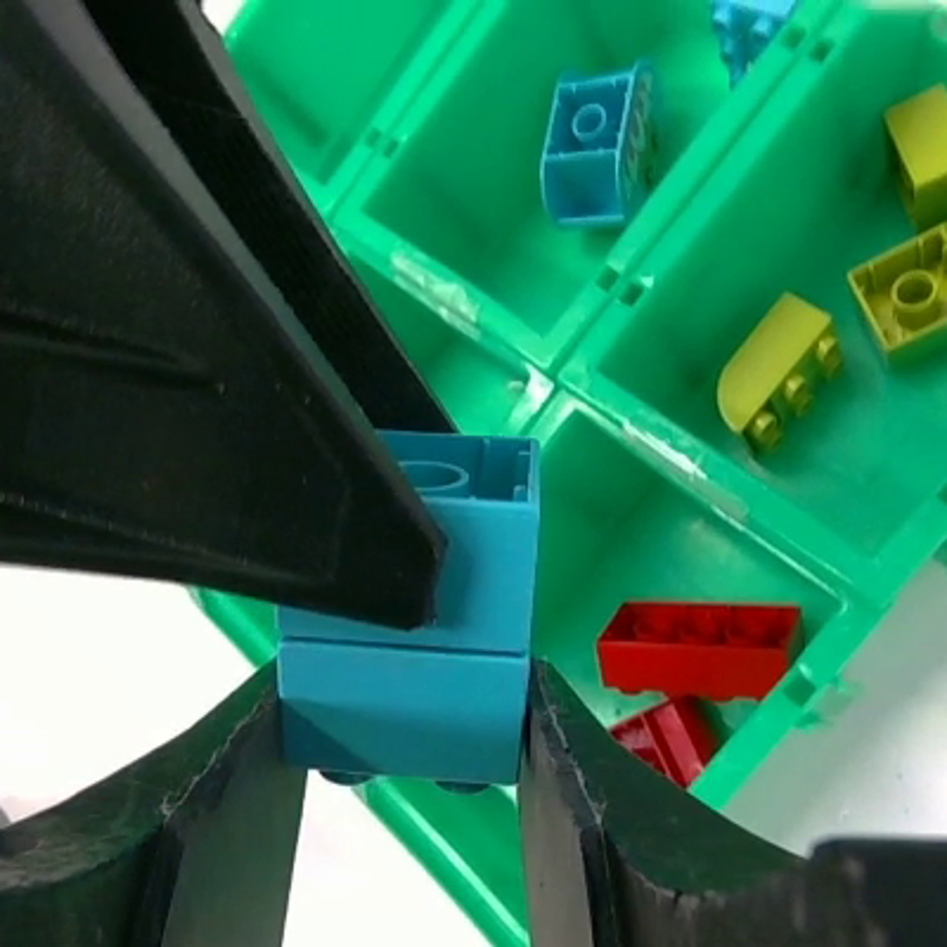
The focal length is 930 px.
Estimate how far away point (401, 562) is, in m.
0.106
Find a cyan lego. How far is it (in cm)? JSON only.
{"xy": [739, 41], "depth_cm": 31.6}
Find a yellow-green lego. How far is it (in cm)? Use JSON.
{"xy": [791, 349], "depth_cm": 30.4}
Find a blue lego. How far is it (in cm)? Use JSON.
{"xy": [602, 131], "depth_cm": 34.5}
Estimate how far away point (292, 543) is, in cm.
10.3
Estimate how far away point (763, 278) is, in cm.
31.7
